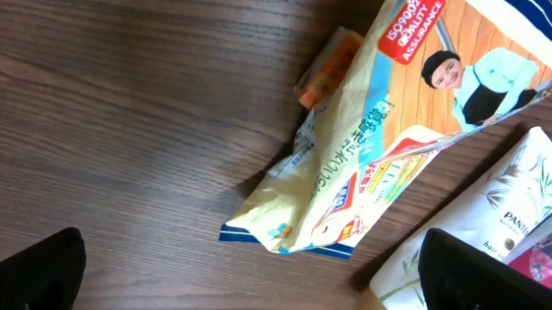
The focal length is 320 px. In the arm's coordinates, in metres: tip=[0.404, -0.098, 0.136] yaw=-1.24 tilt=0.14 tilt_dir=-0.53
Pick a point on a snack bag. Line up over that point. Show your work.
Snack bag: at (456, 64)
Going straight down, the gripper lands at: (224, 109)
Offset right in the image ≈ 0.100 m
Offset up in the image ≈ 0.046 m
Image right, in the arm's axes = (cos(yaw), sin(yaw)) = (cos(-1.24), sin(-1.24)) = (0.325, -0.946)
Image up, in the arm's axes = (-sin(yaw), cos(yaw)) = (0.946, 0.325)
Move = offset right · image right + offset up · image up = 0.100 · (0.325, -0.946) + 0.046 · (0.946, 0.325) = (0.076, -0.080) m
Target = tip + move = (0.404, -0.098) + (0.076, -0.080) = (0.480, -0.178) m
Length of the move = √(0.076² + (-0.080)²) = 0.110 m
Lined up before the move (within 0.02 m)? 0.110 ≥ 0.02, so no
